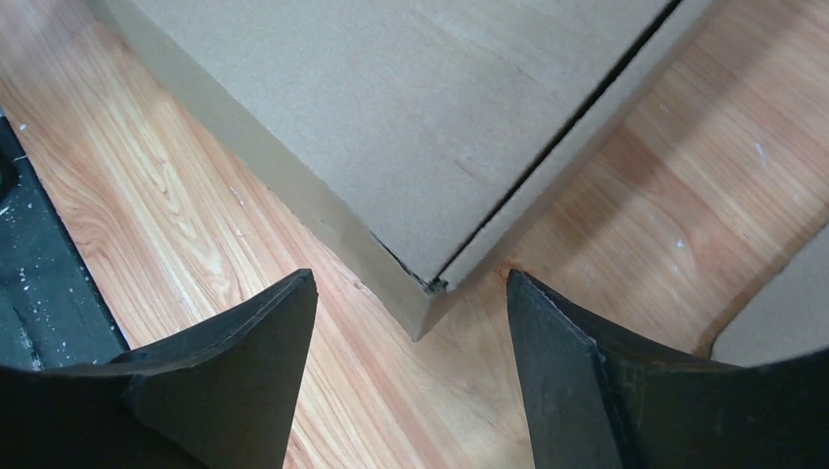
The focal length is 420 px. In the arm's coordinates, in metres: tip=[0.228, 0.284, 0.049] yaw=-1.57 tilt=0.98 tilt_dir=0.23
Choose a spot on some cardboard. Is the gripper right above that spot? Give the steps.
Cardboard: pixel (413, 112)
Where the gripper would land: (393, 282)
Offset right in the image ≈ 0.017 m
Offset up in the image ≈ 0.051 m
Image right, in the arm's axes = (cos(yaw), sin(yaw)) = (cos(-1.57), sin(-1.57)) = (0.001, -1.000)
Image up, in the arm's axes = (-sin(yaw), cos(yaw)) = (1.000, 0.001)
Move = offset right × image right + offset up × image up = 0.017 × (0.001, -1.000) + 0.051 × (1.000, 0.001) = (0.051, -0.017) m
Target = tip + move = (0.228, 0.284) + (0.051, -0.017) = (0.279, 0.267) m
Length of the move = √(0.051² + (-0.017)²) = 0.054 m
Lined up (within 0.02 m)? 0.054 ≥ 0.02, so no
